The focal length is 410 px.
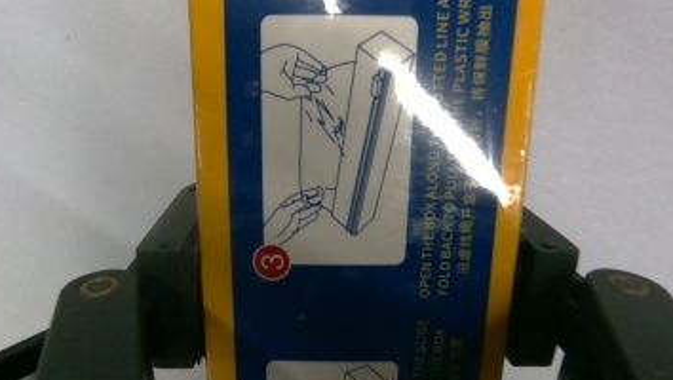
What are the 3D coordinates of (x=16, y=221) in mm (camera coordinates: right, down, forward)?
(-93, 9, 114)

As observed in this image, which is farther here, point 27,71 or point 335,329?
point 27,71

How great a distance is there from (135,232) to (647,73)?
0.147 m

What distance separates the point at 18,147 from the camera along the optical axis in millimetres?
110

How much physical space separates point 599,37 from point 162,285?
0.120 metres

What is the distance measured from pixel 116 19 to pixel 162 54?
14 millimetres

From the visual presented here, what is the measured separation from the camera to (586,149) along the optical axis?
0.117 metres

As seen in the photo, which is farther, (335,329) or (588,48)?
(588,48)

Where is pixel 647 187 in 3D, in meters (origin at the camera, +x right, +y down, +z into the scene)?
(0.087, -0.001, 0.120)

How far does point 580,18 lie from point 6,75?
15.3cm

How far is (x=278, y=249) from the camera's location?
5.8cm

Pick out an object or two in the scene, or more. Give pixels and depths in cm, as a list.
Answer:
- box (360, 111): 5.5 cm

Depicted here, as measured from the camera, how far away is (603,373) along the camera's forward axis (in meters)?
0.054

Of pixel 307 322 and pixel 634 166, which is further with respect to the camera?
pixel 634 166

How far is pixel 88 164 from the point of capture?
11.2cm

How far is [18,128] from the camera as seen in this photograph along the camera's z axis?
0.359ft

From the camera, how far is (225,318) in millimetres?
60

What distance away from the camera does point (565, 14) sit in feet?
0.360
